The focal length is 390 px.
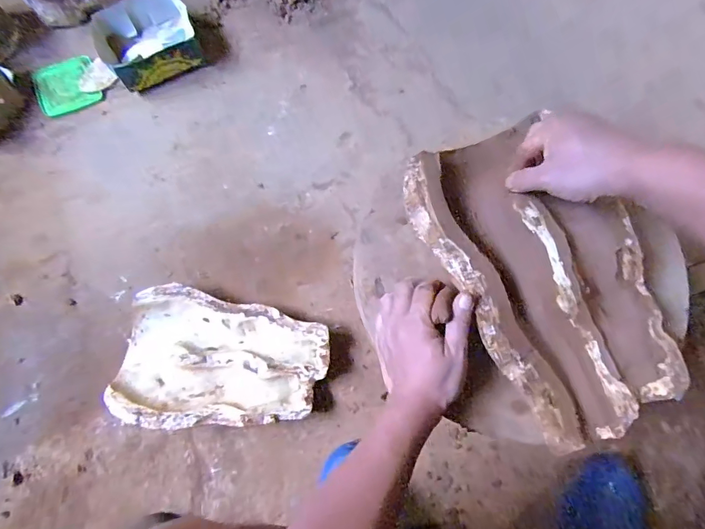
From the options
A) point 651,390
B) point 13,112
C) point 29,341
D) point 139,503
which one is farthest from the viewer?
point 13,112

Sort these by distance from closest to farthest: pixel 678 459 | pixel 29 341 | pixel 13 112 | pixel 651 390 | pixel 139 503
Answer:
1. pixel 651 390
2. pixel 678 459
3. pixel 139 503
4. pixel 29 341
5. pixel 13 112

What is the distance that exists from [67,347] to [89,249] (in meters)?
0.20

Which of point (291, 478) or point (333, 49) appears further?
point (333, 49)

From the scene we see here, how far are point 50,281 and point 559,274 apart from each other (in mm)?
870

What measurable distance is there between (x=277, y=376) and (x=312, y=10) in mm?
826

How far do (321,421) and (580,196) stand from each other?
0.54 m

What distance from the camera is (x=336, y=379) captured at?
709mm

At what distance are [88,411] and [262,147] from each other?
1.952ft

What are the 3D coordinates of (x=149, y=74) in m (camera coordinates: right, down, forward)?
(-0.426, -0.399, 0.823)

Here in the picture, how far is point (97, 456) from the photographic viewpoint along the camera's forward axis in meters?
0.67

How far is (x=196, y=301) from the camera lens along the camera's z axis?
685 millimetres

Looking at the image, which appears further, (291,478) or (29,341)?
(29,341)

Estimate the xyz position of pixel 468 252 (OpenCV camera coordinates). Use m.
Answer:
(0.126, -0.013, 0.426)

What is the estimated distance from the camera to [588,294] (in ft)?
1.39

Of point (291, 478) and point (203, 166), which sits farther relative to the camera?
point (203, 166)

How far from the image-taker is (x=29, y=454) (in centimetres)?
65.3

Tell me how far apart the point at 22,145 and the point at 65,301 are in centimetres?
38.1

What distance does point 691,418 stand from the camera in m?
0.50

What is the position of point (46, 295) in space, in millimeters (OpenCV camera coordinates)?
(-575, 59, 737)

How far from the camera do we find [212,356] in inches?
26.61

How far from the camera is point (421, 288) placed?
1.354 feet

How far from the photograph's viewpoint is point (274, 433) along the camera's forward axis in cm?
67.5
